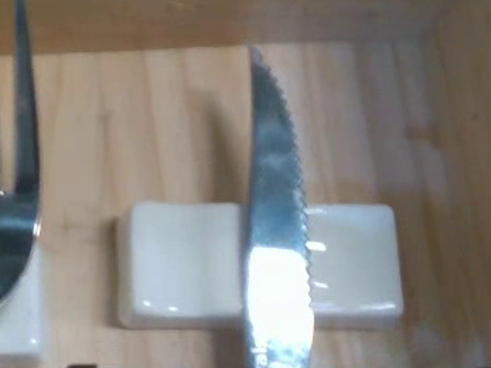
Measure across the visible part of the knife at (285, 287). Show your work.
Real span: about 1.7 cm
Edge pixels: (244, 287), (310, 287)
Span in pixels = 310 - 244 = 66 px
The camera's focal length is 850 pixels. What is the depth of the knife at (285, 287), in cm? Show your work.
Depth = focal length * real span / span in pixels = 850 * 1.7 / 66 = 21.9 cm
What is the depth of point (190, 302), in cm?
21.9
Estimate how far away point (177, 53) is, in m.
0.25
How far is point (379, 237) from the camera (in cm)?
22.6
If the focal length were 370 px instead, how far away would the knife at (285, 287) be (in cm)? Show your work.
Depth = focal length * real span / span in pixels = 370 * 1.7 / 66 = 9.5 cm
